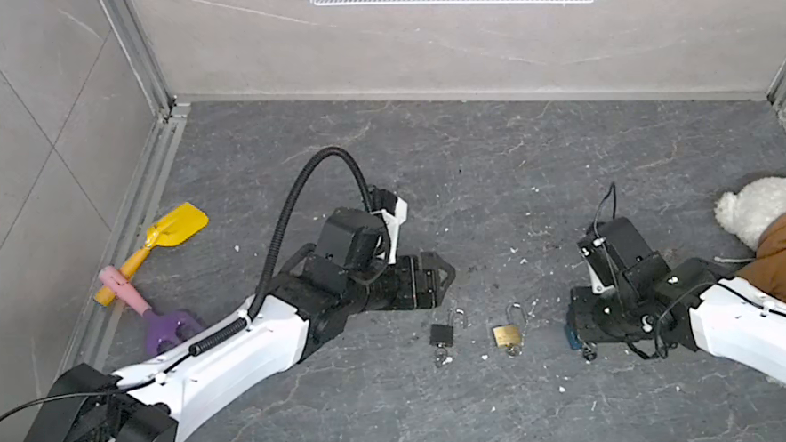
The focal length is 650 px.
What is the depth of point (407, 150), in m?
1.16
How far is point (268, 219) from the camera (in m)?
1.06
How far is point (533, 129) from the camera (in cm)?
119.1
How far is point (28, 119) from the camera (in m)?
0.88
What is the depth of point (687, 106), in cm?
122.5
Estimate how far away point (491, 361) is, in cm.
90.6
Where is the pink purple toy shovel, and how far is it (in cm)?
(156, 325), 94.0 cm
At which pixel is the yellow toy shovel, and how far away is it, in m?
(188, 219), 1.055 m
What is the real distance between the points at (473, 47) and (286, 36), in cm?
33.5
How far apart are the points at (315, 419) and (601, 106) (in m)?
0.74
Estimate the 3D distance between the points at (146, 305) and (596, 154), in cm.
76.5
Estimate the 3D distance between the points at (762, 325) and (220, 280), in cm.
75.9
